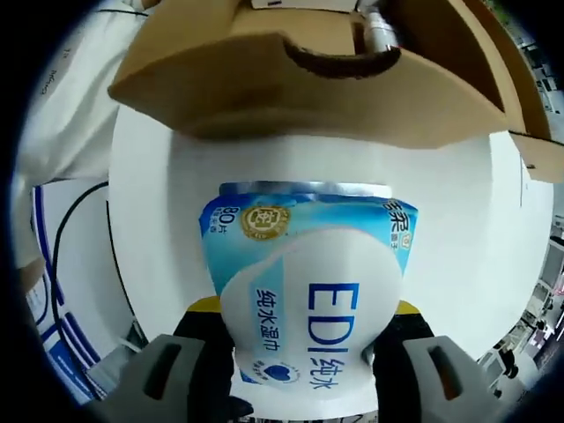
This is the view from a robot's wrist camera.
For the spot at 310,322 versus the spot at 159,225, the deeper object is the spot at 159,225.
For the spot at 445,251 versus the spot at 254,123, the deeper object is the spot at 445,251.
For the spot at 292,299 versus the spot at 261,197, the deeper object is the spot at 261,197.
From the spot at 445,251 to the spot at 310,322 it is 16 cm.
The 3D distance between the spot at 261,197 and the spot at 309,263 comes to 4 cm.
